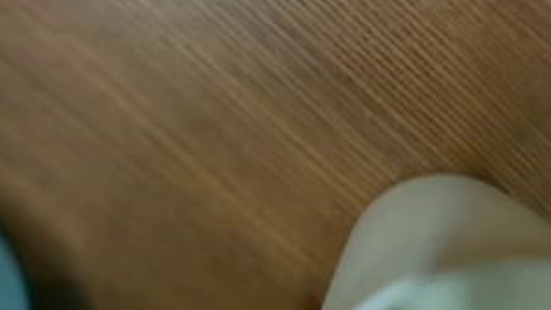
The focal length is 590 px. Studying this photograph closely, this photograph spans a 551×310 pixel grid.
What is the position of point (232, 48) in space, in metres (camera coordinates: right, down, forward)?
(-0.012, -0.030, 0.172)

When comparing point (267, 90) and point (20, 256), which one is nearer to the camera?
point (267, 90)

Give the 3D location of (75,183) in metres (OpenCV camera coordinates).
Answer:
(-0.061, 0.009, 0.190)

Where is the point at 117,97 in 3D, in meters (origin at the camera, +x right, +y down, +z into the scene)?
(-0.046, -0.017, 0.180)

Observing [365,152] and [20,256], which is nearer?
[365,152]

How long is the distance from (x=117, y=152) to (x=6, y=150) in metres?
0.035

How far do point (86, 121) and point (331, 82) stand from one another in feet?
0.244

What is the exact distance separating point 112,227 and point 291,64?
77mm

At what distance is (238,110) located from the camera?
0.577 feet

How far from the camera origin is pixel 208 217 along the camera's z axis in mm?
186

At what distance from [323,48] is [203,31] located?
35mm

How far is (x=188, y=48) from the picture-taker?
17.4cm

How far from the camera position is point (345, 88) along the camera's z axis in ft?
0.556

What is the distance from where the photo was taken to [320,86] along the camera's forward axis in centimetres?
17.1

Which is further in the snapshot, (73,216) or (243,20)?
(73,216)

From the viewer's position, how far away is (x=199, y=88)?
0.176 m

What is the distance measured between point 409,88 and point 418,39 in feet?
0.046

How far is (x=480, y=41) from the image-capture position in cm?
16.0

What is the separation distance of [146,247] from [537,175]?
12.2 cm

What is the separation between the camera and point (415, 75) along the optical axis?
0.544ft

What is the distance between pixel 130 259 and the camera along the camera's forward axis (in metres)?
0.193
